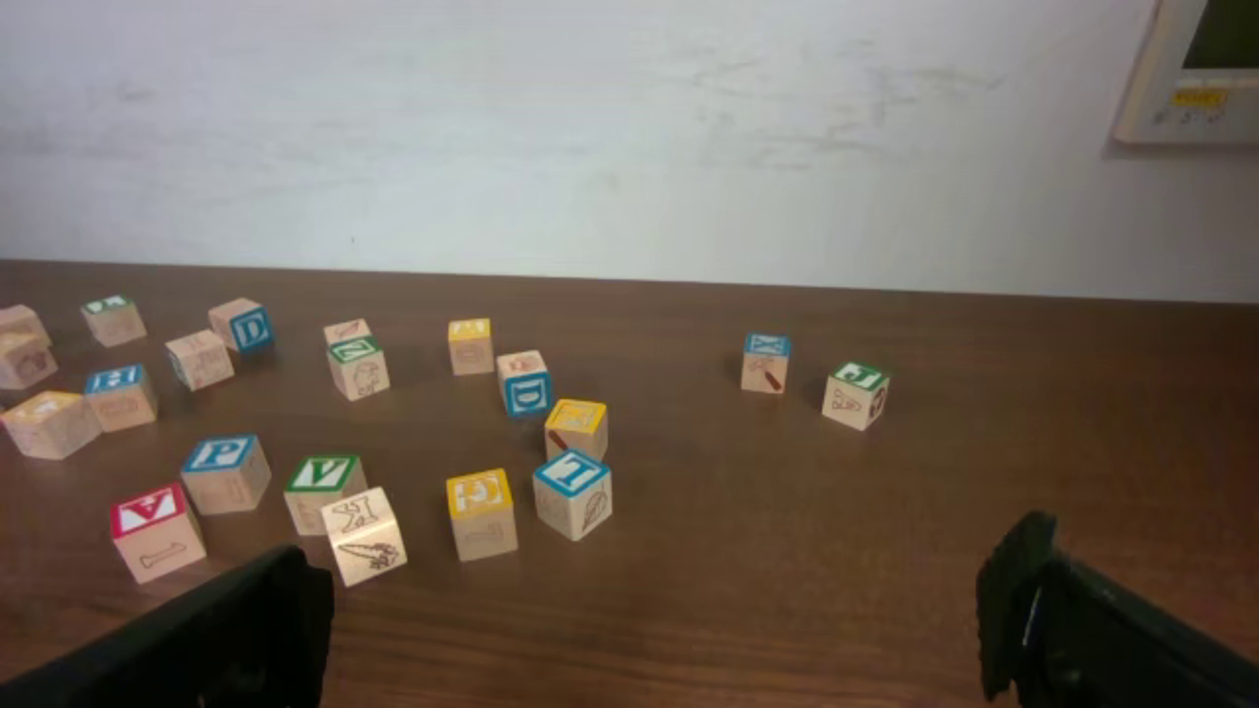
The wooden letter block located at (x=479, y=492) is approximately 0.031 m in width.
The range from the camera to the wooden letter block located at (x=479, y=492) is 0.329 m.
